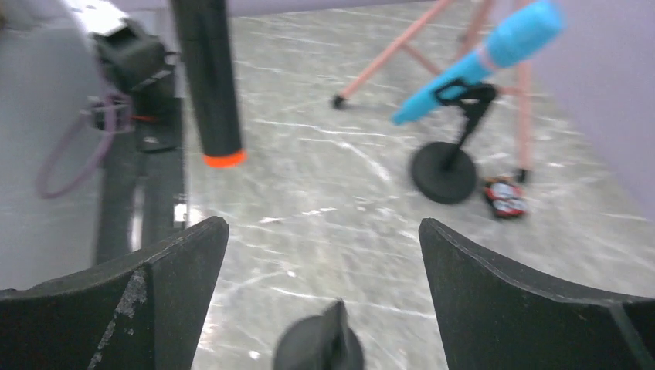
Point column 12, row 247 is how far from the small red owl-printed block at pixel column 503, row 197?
~70.3 cm
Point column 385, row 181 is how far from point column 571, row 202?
~30.9 cm
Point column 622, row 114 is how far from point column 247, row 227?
~63.7 cm
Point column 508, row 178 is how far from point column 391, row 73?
~30.2 cm
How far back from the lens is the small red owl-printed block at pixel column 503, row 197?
~51.9 cm
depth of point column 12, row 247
~44.5 cm
